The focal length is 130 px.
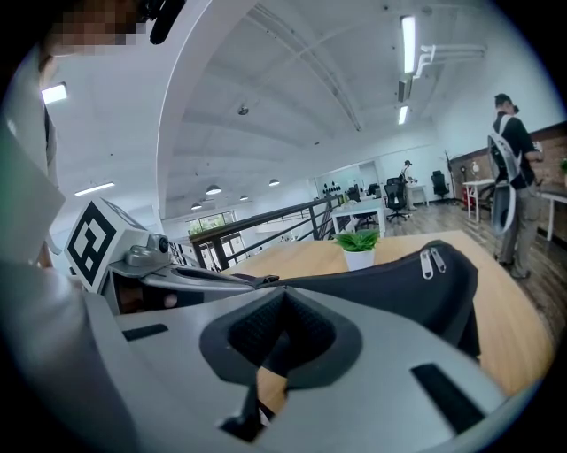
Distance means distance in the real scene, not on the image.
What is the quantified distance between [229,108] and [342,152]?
15.003 feet

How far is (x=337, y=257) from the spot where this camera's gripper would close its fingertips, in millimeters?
542

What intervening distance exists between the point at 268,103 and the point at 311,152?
3292 mm

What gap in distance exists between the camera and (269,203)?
619.7 centimetres

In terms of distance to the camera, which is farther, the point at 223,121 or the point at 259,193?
the point at 259,193

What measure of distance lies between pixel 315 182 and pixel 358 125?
288.5 cm

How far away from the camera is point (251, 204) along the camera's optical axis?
20.870ft

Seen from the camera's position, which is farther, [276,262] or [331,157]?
[331,157]

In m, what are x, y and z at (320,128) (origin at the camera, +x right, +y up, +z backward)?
(1.316, 3.563, -4.343)

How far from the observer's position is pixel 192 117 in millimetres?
2309

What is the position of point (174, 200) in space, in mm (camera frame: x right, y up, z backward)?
(-5191, 1062, -5146)

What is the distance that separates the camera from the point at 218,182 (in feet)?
19.388

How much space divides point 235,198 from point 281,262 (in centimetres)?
627.2

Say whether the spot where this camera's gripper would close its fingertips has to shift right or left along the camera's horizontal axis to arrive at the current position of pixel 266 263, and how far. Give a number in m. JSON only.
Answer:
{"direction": "left", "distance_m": 0.103}

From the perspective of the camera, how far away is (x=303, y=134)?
4.553 meters

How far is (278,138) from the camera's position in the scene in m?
4.506

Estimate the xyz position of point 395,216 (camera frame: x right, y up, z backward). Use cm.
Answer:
(307.2, 18.9, -310.7)

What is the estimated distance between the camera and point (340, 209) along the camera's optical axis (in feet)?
7.398

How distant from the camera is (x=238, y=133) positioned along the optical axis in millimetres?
3567

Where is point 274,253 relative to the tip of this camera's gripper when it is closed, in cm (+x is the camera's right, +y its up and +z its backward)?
(-6.7, -15.0, -77.0)

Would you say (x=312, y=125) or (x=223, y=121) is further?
(x=312, y=125)

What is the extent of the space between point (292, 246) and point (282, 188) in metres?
5.419

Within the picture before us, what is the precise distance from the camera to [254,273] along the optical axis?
24.95 inches

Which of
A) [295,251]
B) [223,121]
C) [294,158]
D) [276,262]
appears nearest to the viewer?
[276,262]

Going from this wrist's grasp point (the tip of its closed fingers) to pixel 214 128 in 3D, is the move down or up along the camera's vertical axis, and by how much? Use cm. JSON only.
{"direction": "up", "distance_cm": 269.8}

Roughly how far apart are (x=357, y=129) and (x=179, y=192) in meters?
7.963

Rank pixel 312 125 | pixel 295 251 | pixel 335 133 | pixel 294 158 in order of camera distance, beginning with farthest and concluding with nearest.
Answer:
pixel 294 158 → pixel 335 133 → pixel 312 125 → pixel 295 251
